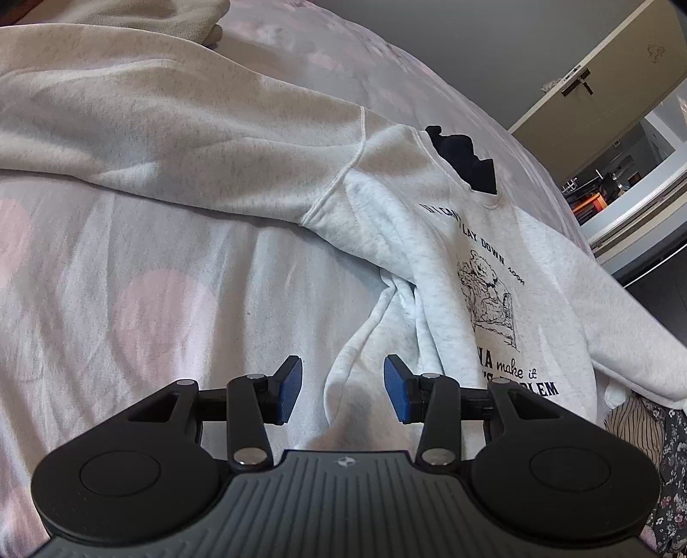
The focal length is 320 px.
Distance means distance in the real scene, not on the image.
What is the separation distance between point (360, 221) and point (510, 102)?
1898 millimetres

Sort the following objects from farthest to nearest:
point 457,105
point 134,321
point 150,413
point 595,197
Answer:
point 595,197
point 457,105
point 134,321
point 150,413

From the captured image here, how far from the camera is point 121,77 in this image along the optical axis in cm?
15.3

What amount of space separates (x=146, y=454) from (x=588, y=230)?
356.6 centimetres

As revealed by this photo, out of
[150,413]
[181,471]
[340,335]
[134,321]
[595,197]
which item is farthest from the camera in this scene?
[595,197]

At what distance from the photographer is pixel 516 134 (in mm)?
1578

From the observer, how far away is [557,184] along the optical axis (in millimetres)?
1911

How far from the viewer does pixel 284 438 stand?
16.7cm

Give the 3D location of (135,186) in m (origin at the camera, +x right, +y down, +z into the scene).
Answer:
(-0.148, -0.072, 0.185)

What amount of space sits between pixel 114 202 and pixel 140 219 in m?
0.027

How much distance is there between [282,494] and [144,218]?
0.205 meters

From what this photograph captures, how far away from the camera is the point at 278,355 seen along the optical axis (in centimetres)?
19.0

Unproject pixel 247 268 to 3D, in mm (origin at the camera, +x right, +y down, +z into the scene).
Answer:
(-65, -13, 207)

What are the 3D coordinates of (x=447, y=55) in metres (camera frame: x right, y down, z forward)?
(0.562, -1.264, 1.343)

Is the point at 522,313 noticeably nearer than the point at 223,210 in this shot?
No

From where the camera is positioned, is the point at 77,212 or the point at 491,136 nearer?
the point at 77,212

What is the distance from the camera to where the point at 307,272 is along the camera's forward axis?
232 millimetres

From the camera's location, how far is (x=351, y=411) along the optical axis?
0.194 metres

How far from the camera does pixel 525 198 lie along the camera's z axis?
63.9cm

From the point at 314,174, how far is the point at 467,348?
0.586 feet

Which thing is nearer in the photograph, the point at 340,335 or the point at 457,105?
the point at 340,335

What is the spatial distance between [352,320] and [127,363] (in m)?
0.155

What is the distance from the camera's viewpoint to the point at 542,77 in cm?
130.4
